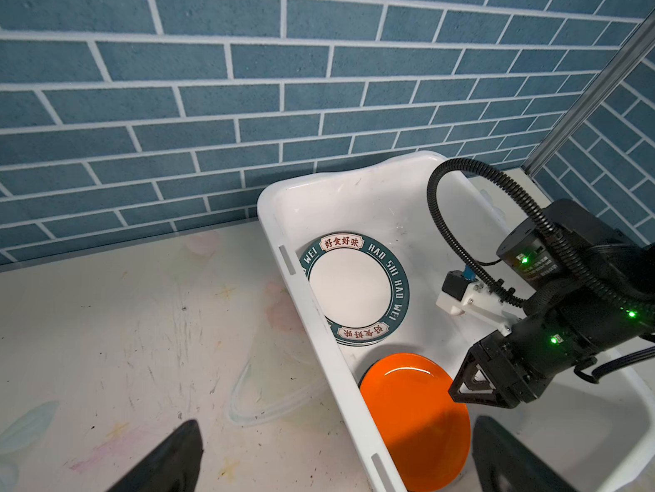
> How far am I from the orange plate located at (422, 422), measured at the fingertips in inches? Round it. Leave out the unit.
13
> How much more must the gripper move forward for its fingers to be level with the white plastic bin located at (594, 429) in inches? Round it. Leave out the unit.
6
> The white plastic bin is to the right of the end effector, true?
yes
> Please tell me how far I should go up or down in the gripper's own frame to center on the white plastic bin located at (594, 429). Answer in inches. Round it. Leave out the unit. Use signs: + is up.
-8
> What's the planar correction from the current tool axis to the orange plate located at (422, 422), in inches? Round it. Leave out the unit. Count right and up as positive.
(5, -10)
